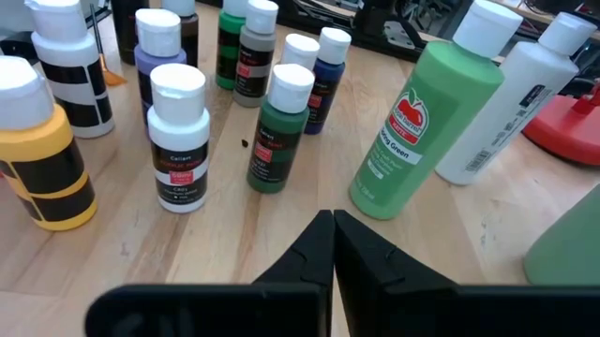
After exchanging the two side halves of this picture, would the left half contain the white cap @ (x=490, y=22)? yes
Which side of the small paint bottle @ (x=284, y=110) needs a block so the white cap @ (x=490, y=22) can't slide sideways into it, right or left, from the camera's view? right
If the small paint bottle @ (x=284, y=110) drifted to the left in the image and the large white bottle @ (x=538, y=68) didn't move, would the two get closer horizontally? no
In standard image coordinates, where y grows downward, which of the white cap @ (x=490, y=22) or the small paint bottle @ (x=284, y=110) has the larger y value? the small paint bottle
